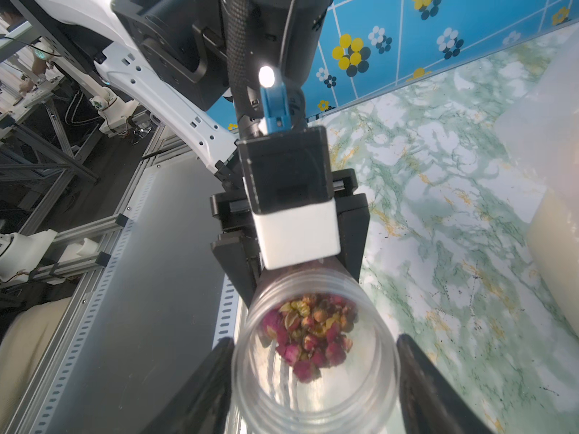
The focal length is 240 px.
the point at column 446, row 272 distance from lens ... 0.32m
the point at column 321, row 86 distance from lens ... 0.62m
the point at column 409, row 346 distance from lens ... 0.08m
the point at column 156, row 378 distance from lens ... 0.42m
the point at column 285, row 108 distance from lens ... 0.09m
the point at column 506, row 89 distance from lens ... 0.42m
